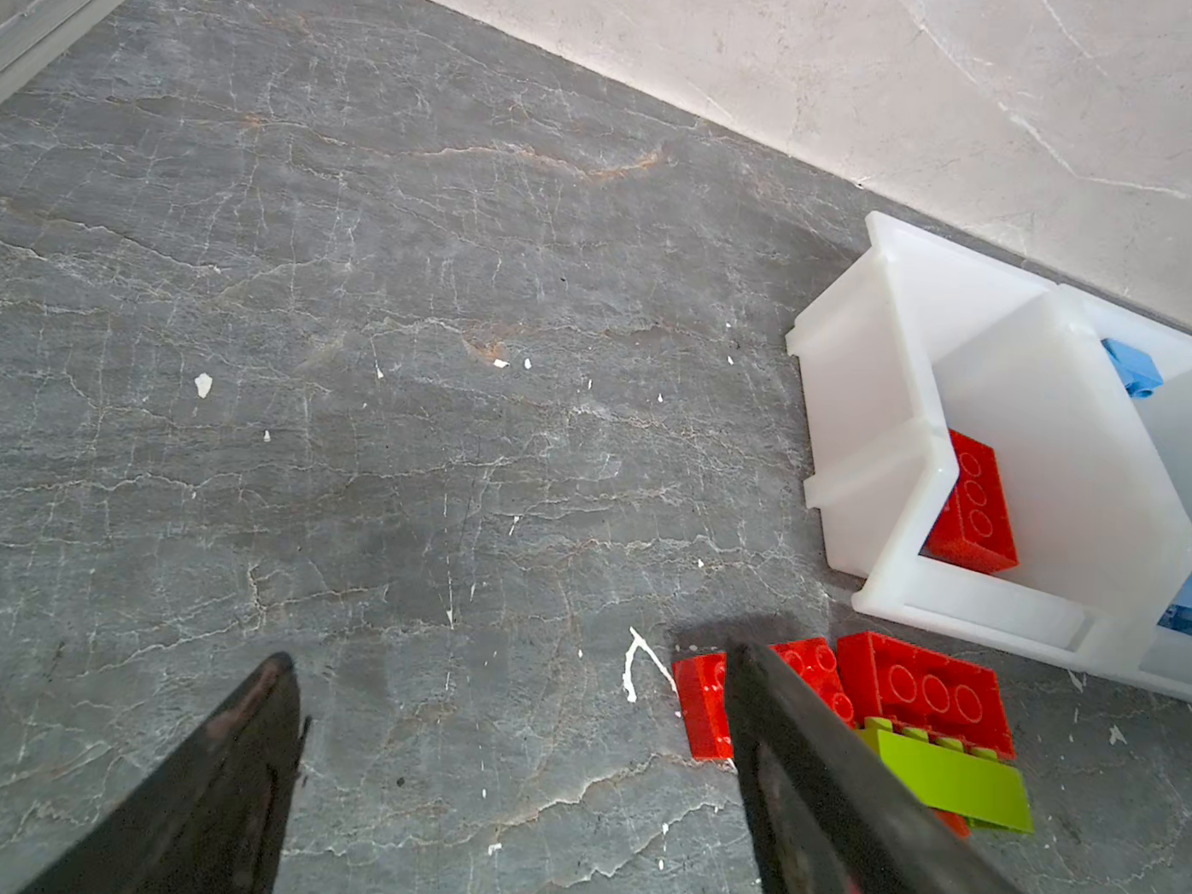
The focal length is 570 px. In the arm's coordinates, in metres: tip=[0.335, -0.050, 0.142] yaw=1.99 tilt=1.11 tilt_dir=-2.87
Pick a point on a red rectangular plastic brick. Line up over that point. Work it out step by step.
Red rectangular plastic brick: at (934, 693)
Where the gripper would land: (412, 756)
Error right in the picture: about 0.214 m
Error up in the picture: about 0.020 m
Picture right, in the arm's axes = (cos(yaw), sin(yaw)) = (cos(1.99), sin(1.99)) = (-0.407, 0.913)
Picture up, in the arm's axes = (-sin(yaw), cos(yaw)) = (-0.913, -0.407)
Move = error right * picture right + error up * picture up = 0.214 * (-0.407, 0.913) + 0.020 * (-0.913, -0.407) = (-0.105, 0.187) m
Goal = tip + move = (0.335, -0.050) + (-0.105, 0.187) = (0.230, 0.137) m
Distance to move = sqrt((-0.105)^2 + 0.187^2) = 0.214 m
Lined up before the move (within 0.02 m)? 0.214 >= 0.02, so no
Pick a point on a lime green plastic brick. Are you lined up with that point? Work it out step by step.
Lime green plastic brick: at (968, 785)
Where the gripper would land: (412, 756)
Error right in the picture: about 0.202 m
Error up in the picture: about -0.010 m
Picture right, in the arm's axes = (cos(yaw), sin(yaw)) = (cos(1.99), sin(1.99)) = (-0.407, 0.913)
Picture up, in the arm's axes = (-sin(yaw), cos(yaw)) = (-0.913, -0.407)
Move = error right * picture right + error up * picture up = 0.202 * (-0.407, 0.913) + (-0.010) * (-0.913, -0.407) = (-0.073, 0.188) m
Goal = tip + move = (0.335, -0.050) + (-0.073, 0.188) = (0.262, 0.138) m
Distance to move = sqrt((-0.073)^2 + 0.188^2) = 0.202 m
Lined up (within 0.02 m)? 0.202 >= 0.02, so no
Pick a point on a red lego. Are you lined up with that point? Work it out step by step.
Red lego: at (968, 540)
Where the gripper would land: (412, 756)
Error right in the picture: about 0.263 m
Error up in the picture: about 0.083 m
Picture right, in the arm's axes = (cos(yaw), sin(yaw)) = (cos(1.99), sin(1.99)) = (-0.407, 0.913)
Picture up, in the arm's axes = (-sin(yaw), cos(yaw)) = (-0.913, -0.407)
Move = error right * picture right + error up * picture up = 0.263 * (-0.407, 0.913) + 0.083 * (-0.913, -0.407) = (-0.183, 0.206) m
Goal = tip + move = (0.335, -0.050) + (-0.183, 0.206) = (0.152, 0.156) m
Distance to move = sqrt((-0.183)^2 + 0.206^2) = 0.276 m
Lined up (within 0.02 m)? 0.276 >= 0.02, so no
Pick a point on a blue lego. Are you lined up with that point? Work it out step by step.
Blue lego: at (1145, 369)
Where the gripper would land: (412, 756)
Error right in the picture: about 0.387 m
Error up in the picture: about 0.169 m
Picture right, in the arm's axes = (cos(yaw), sin(yaw)) = (cos(1.99), sin(1.99)) = (-0.407, 0.913)
Picture up, in the arm's axes = (-sin(yaw), cos(yaw)) = (-0.913, -0.407)
Move = error right * picture right + error up * picture up = 0.387 * (-0.407, 0.913) + 0.169 * (-0.913, -0.407) = (-0.312, 0.285) m
Goal = tip + move = (0.335, -0.050) + (-0.312, 0.285) = (0.023, 0.235) m
Distance to move = sqrt((-0.312)^2 + 0.285^2) = 0.423 m
Lined up (within 0.02 m)? 0.423 >= 0.02, so no
